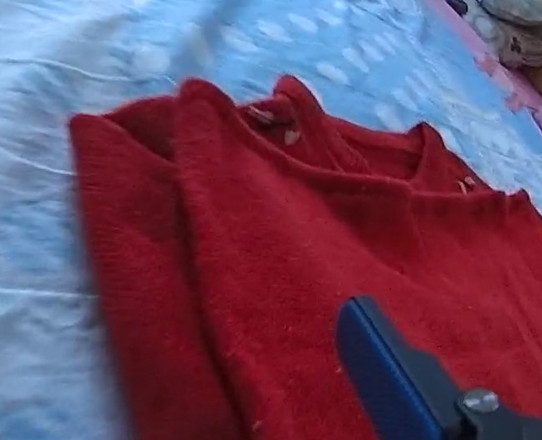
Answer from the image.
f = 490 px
Q: distance between point <257, 195> and point <55, 185>, in millimeters?
Answer: 74 mm
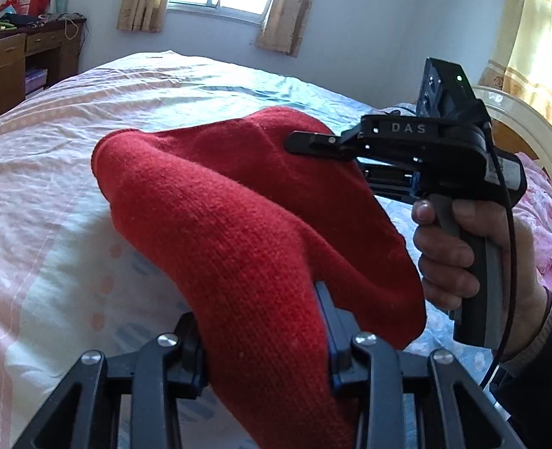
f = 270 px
Q: distance between point <213, 235> and point <107, 361>, in millimeters?
Answer: 61 mm
